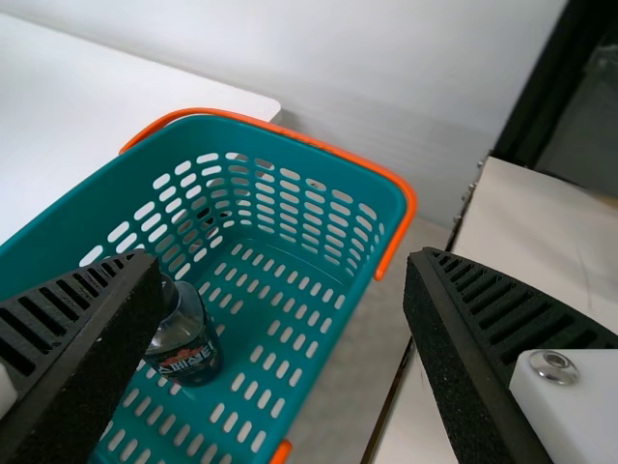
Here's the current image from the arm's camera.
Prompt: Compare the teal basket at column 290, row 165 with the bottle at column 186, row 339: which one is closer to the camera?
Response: Going with the bottle.

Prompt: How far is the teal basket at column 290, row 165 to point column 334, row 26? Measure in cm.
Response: Around 32.7 centimetres, point to point.

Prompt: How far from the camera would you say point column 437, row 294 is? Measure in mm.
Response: I'd say 97 millimetres.

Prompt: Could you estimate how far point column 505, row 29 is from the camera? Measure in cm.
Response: The camera is 50.8 centimetres from point column 505, row 29.

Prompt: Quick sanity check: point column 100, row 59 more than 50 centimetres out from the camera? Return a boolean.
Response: true

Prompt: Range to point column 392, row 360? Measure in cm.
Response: 44.7 centimetres, roughly.

